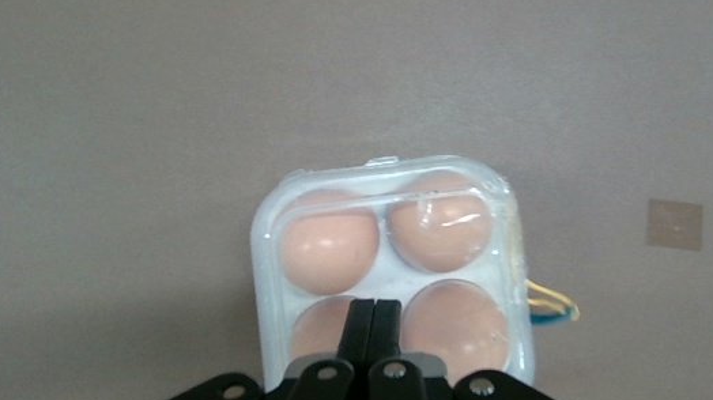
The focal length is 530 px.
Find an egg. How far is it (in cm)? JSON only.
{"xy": [453, 321], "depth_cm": 19.5}
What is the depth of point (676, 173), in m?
0.264
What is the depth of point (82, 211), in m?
0.235
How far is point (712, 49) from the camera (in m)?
0.274
